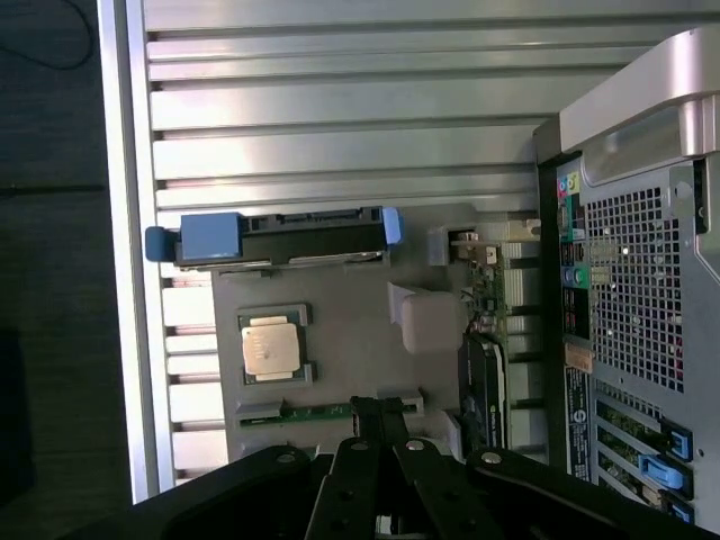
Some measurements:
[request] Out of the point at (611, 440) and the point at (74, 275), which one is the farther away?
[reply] point at (74, 275)
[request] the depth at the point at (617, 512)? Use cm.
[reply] 7.8
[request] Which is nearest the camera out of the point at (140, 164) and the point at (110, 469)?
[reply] point at (140, 164)
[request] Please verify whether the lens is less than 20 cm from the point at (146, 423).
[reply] Nope.
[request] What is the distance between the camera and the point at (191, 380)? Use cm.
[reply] 36.7
